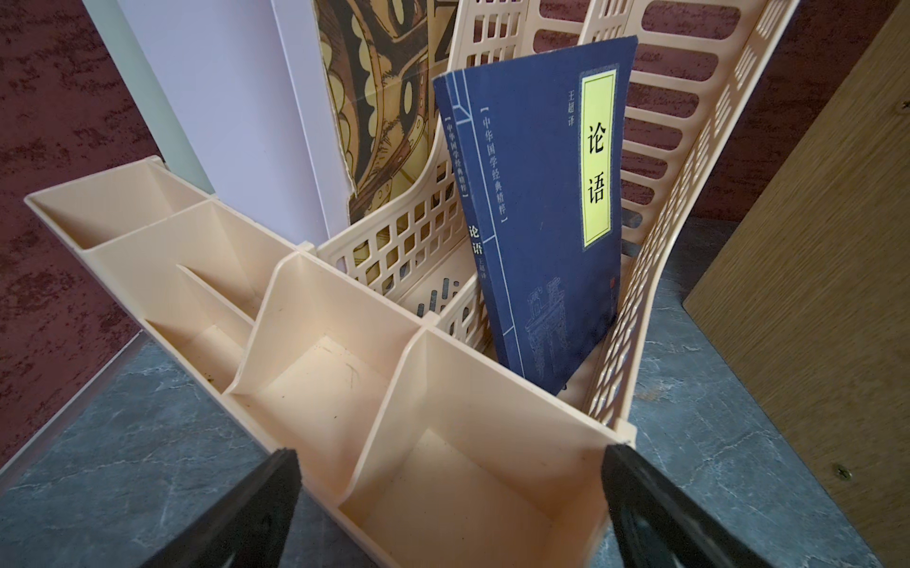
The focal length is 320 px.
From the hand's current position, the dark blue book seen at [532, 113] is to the right.
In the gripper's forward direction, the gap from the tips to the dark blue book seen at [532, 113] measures 4.3 in.
